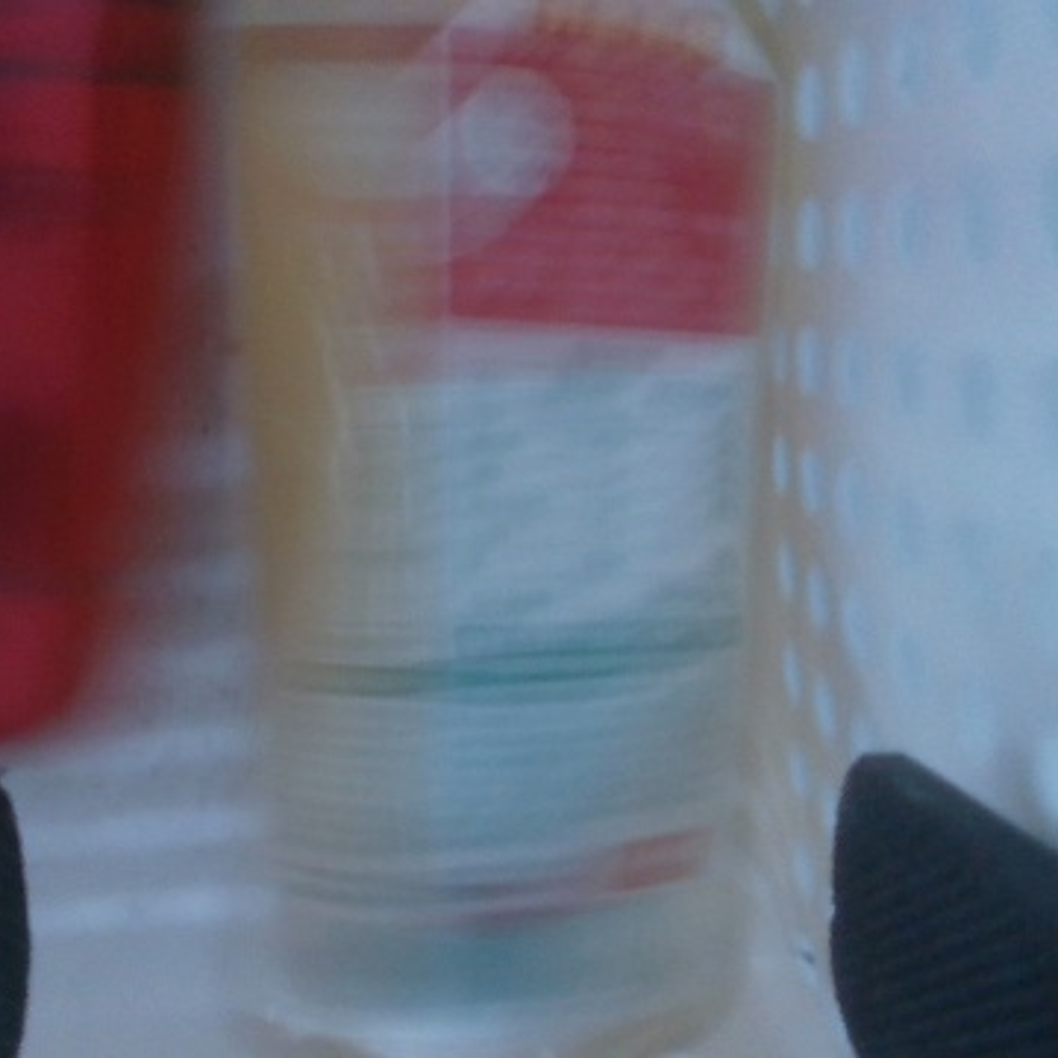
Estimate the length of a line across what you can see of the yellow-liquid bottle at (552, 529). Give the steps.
Real size ~ 7.6 cm
Opposite edges: (260, 529), (745, 529)
Apparent size = 745 - 260 = 485 px
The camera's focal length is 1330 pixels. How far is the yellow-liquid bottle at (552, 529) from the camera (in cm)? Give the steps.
Depth = focal length * real size / apparent size = 1330 * 7.6 / 485 = 20.8 cm
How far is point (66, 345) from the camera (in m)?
0.185
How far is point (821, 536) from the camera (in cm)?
19.8
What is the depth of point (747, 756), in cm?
22.4
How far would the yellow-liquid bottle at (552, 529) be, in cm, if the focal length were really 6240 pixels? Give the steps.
Depth = focal length * real size / apparent size = 6240 * 7.6 / 485 = 97.8 cm
